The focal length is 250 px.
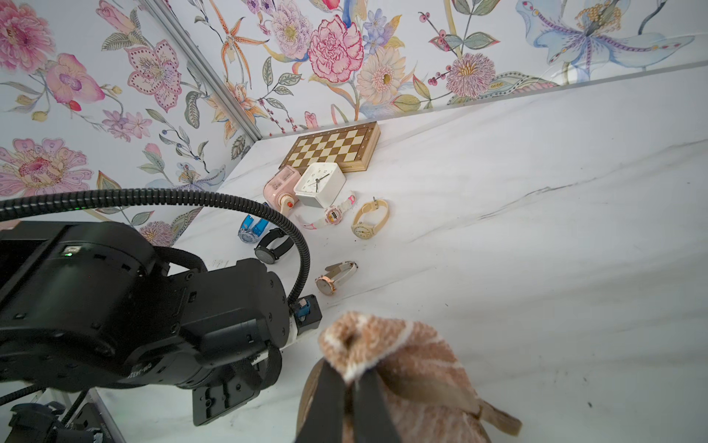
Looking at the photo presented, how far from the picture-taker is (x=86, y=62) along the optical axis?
1.939 ft

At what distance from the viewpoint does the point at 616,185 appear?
296mm

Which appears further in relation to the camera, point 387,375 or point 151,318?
point 151,318

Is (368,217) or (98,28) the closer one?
(368,217)

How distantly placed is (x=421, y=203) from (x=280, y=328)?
29.5cm

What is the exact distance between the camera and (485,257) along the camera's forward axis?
12.25 inches

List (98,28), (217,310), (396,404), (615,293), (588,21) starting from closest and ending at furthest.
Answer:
(396,404) < (217,310) < (615,293) < (588,21) < (98,28)

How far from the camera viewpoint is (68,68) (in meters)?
0.569

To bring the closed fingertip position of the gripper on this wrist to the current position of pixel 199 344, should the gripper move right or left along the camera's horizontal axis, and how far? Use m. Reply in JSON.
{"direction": "left", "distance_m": 0.095}

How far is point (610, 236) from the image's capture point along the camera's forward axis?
10.59 inches

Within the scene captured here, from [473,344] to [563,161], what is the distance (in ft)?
0.884

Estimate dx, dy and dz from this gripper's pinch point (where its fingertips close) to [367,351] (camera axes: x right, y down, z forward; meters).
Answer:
(0.006, -0.012, -0.021)

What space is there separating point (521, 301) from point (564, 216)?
118 millimetres

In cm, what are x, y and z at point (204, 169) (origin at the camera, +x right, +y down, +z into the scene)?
(-47.1, -13.3, 82.8)

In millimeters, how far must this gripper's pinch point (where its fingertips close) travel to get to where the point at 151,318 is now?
145

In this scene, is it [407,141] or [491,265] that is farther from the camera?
[407,141]

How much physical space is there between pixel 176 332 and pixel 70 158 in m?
0.716

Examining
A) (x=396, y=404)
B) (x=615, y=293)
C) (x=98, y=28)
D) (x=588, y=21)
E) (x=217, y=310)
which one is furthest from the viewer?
(x=98, y=28)

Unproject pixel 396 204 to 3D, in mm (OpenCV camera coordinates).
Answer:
(88, -13, 428)

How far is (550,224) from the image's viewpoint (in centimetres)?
30.2

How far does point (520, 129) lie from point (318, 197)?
366 millimetres

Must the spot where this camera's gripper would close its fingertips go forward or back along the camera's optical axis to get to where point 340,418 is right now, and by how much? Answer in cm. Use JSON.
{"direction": "back", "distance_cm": 3.4}

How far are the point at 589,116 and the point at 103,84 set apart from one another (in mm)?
1015

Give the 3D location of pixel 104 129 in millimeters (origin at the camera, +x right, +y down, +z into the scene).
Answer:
(-611, -196, 625)

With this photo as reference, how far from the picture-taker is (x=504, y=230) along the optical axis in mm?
322

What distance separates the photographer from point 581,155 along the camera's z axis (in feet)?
1.107

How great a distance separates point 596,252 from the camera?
266mm
